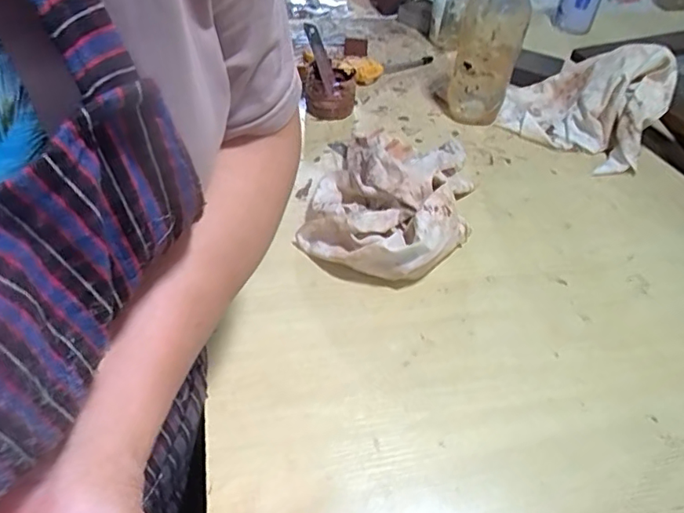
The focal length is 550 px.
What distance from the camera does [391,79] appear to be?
777 millimetres

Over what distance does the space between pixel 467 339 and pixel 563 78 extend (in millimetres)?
470

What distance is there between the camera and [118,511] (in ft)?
0.73

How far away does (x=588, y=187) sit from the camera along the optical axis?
622 mm

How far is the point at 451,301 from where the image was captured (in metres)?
0.49

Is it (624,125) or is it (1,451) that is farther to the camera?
(624,125)

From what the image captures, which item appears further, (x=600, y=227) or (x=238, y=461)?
(x=600, y=227)

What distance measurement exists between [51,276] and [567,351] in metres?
0.40

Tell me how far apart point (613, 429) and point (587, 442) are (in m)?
0.03

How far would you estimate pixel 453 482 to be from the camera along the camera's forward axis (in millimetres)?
372

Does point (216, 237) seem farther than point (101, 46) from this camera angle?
Yes

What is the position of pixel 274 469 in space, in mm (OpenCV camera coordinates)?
(-46, 147, 376)

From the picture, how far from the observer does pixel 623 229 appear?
1.903 ft

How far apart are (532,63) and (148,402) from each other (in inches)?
31.03

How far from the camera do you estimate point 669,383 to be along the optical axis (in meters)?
0.43

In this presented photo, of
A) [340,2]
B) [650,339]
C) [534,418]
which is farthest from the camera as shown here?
[340,2]

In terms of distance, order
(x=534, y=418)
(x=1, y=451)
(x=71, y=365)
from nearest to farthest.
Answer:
(x=1, y=451)
(x=71, y=365)
(x=534, y=418)

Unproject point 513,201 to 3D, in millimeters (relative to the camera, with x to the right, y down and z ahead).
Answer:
(186, -59, 592)

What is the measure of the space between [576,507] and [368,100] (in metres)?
0.54

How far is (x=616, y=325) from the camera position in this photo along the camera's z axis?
1.561 ft

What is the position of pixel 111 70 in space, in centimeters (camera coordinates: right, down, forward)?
(-7.7, -6.2, 18.2)

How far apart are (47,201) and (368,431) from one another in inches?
11.28

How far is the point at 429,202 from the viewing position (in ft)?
1.60
